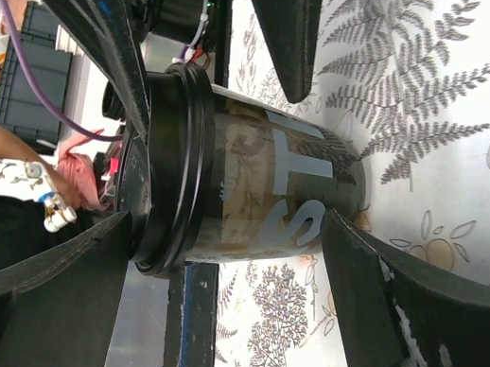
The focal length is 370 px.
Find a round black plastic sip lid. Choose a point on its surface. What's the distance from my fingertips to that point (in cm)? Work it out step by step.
Where the fingertips would meet: pixel (228, 220), depth ≈ 14.9 cm
Round black plastic sip lid: pixel (166, 175), depth ≈ 12.3 cm
Forward = object depth - fingertip depth = 12.3 - 14.9 = -2.6 cm
Right of the fingertips ≈ -2.0 cm
Down from the fingertips ≈ -1.8 cm
Distance = √(forward² + right² + down²) = √((-2.6)² + (-2.0)² + (-1.8)²) = 3.7 cm
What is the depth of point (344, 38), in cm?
20.5
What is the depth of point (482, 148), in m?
0.129
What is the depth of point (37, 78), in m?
2.183
